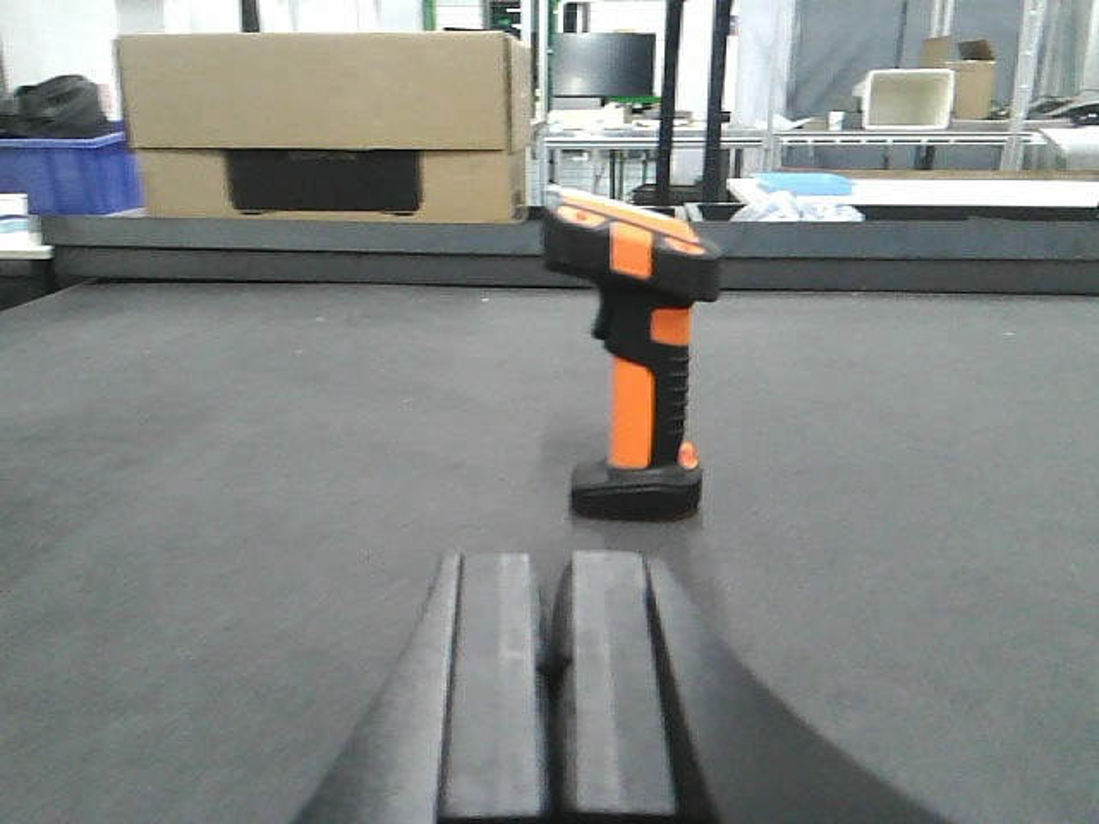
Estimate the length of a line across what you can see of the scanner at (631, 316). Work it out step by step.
Real size ≈ 17.5 cm
Opposite edges: (631, 206), (631, 517)
Size in pixels = 517 − 206 = 311 px
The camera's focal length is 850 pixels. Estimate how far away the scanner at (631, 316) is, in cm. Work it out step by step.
Distance from the camera = focal length × real size / size in pixels = 850 × 17.5 / 311 = 47.8 cm
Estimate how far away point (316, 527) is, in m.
0.486
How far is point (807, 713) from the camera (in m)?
0.343
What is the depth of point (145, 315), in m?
0.939
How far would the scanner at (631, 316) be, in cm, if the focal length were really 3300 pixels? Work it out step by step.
Distance from the camera = focal length × real size / size in pixels = 3300 × 17.5 / 311 = 185.7 cm
